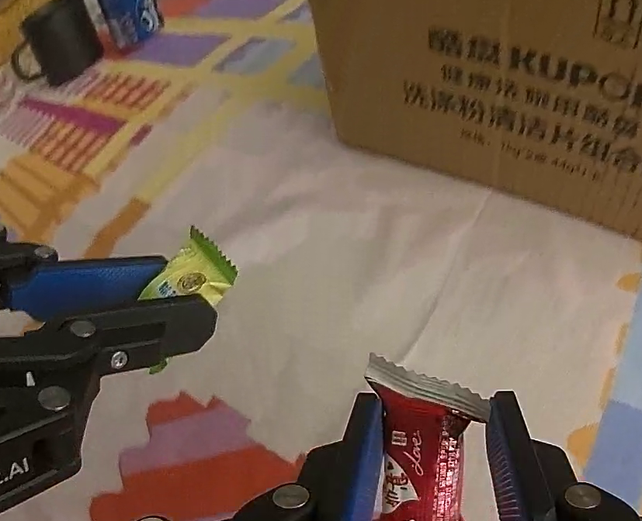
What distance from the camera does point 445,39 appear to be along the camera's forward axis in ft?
0.603

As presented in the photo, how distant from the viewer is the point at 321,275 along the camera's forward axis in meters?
0.235

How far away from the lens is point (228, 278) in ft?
0.484

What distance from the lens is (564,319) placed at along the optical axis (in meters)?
0.190

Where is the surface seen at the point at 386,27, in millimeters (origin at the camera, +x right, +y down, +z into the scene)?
(25, -105, 197)

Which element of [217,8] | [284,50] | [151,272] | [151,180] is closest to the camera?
[151,272]

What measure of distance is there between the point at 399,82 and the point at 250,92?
0.558 feet

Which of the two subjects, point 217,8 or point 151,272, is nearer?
point 151,272

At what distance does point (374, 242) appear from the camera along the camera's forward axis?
0.786ft

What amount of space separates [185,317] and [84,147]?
1.040 ft

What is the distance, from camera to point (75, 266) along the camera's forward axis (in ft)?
0.442

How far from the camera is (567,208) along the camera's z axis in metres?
0.217

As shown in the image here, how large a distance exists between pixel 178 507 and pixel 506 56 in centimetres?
23.4

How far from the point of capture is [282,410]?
198mm

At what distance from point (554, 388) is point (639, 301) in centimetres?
6.3

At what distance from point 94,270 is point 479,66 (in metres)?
0.167

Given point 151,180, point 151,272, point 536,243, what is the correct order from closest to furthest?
point 151,272
point 536,243
point 151,180

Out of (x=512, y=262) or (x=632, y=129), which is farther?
(x=512, y=262)

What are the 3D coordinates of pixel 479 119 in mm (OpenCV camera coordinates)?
(71, -67, 207)

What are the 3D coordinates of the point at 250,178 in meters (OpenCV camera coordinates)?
(-0.045, -0.050, 0.290)

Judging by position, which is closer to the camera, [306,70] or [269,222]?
[269,222]

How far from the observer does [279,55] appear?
15.09 inches

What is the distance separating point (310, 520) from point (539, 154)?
0.190 metres
